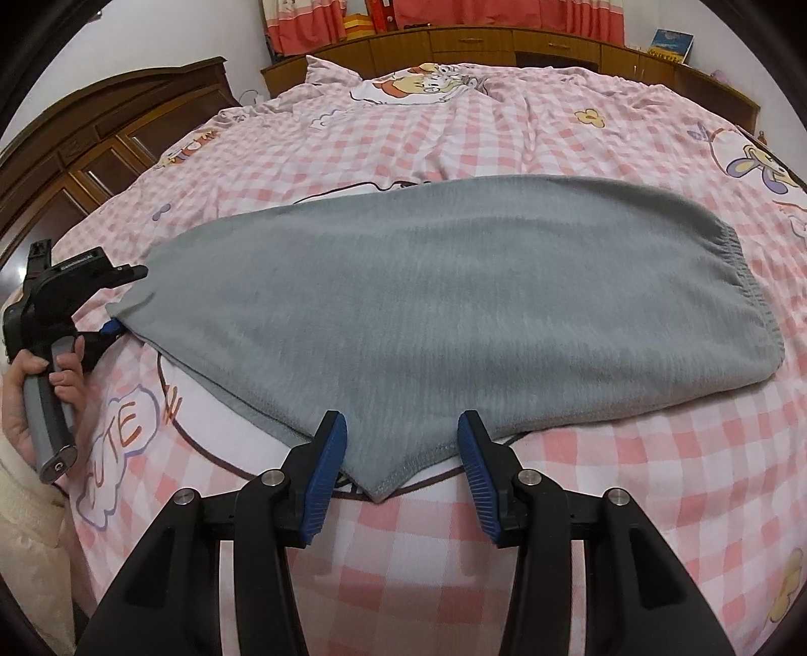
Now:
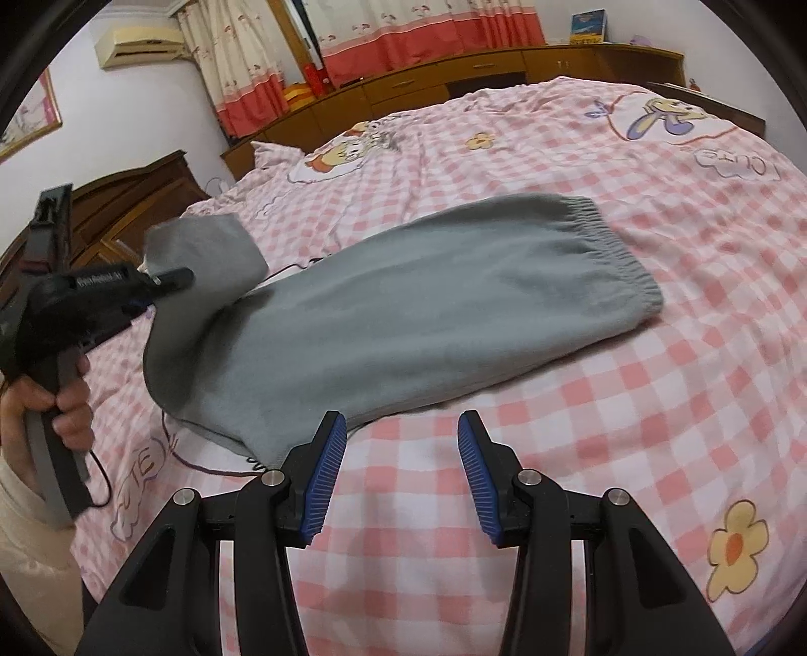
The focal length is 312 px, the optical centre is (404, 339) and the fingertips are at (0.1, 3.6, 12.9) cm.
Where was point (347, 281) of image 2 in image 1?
[477, 221]
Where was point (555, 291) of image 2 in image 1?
[719, 318]
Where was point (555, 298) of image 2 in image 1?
[719, 326]
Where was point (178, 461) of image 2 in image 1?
[179, 435]
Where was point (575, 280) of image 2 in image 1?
[734, 314]
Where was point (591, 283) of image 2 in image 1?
[747, 323]
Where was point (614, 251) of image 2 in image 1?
[756, 294]
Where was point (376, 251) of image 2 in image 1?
[509, 195]
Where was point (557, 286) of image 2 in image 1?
[720, 313]
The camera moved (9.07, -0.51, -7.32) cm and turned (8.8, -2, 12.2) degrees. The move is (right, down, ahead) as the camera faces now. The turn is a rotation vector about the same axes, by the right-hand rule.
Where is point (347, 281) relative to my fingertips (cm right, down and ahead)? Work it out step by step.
In image 1: (477, 221)
Lens distortion: small
Corrected for the turn = (477, 221) rotated by (-8.8, 2, -12.2) degrees = (464, 259)
Parallax in x = 464 - 347 = 117 px
Pixels from centre = 464 - 404 = 60 px
Depth = (focal length × move right - pixels from centre × move ahead) / parallax = (312 × 9.07 - 60 × (-7.32)) / 117 = (2829.84 - (-439.2)) / 117 = 3269.04 / 117 = 27.9 cm
Right of the camera ≈ -5.2 cm
Down from the camera ≈ -5.3 cm
From the fingertips = (right, down, depth) - fingertips = (-5.2, -5.3, 27.9) - (0.1, 3.6, 12.9) = (-5.3, -8.9, 15.0) cm
If I closed now, would that point be between the fingertips? no
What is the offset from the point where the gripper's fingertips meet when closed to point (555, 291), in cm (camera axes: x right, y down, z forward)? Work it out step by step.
In image 1: (719, 318)
Lens distortion: too large to triangulate
Depth ≈ 17.8 cm
Right of the camera ≈ 9.5 cm
Down from the camera ≈ -3.0 cm
From the fingertips = (right, down, depth) - fingertips = (9.5, -3.0, 17.8) - (0.1, 3.6, 12.9) = (9.4, -6.6, 4.9) cm
If I closed now, would that point be between the fingertips? no
